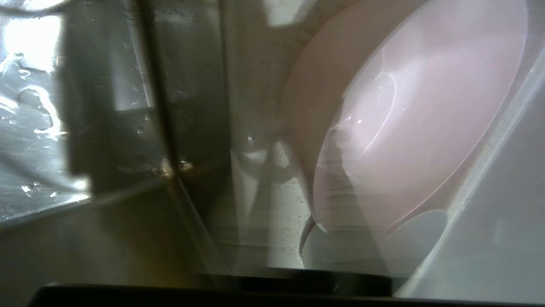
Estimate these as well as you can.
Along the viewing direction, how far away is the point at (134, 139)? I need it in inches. 13.2in.
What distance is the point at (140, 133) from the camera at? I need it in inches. 13.2in.
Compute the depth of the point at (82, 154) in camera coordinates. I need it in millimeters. 314mm.
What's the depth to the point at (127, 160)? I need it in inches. 13.4in.
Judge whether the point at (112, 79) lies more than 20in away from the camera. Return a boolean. False
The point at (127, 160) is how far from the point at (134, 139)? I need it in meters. 0.029m.
